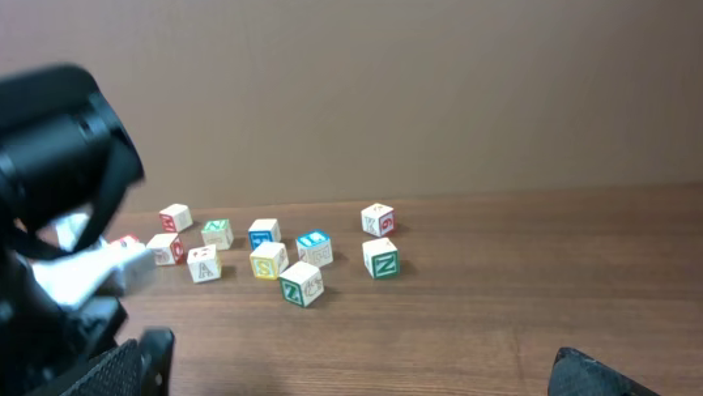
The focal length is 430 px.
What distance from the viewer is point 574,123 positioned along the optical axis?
0.569m

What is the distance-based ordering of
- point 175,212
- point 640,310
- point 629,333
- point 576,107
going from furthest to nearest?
point 175,212 → point 576,107 → point 640,310 → point 629,333

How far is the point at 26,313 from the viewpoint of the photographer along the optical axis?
192mm

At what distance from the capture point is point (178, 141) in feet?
2.123

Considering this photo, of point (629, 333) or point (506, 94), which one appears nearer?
point (629, 333)

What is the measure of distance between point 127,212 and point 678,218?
0.789 metres

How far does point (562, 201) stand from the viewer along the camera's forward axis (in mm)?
566

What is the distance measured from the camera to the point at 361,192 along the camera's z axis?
2.123ft

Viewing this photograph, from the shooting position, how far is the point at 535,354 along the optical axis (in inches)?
12.96

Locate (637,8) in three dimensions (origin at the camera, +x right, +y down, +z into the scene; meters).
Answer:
(0.338, -0.224, 0.508)

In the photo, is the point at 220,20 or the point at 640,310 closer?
the point at 640,310

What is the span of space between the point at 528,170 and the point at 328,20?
342 millimetres

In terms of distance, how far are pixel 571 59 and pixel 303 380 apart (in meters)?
0.494

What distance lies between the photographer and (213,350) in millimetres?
372

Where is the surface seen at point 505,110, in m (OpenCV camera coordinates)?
(0.205, -0.117, 0.572)

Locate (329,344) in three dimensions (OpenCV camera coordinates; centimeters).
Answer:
(-1.9, 12.7, 36.4)

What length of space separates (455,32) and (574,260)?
31.0 centimetres

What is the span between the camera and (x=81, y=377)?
2.90 inches

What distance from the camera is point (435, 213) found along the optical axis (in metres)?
0.573

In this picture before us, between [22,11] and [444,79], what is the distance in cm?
59.4

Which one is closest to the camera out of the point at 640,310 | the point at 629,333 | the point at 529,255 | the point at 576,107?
the point at 629,333

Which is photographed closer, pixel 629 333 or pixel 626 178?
pixel 629 333

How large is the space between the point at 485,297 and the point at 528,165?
0.272m
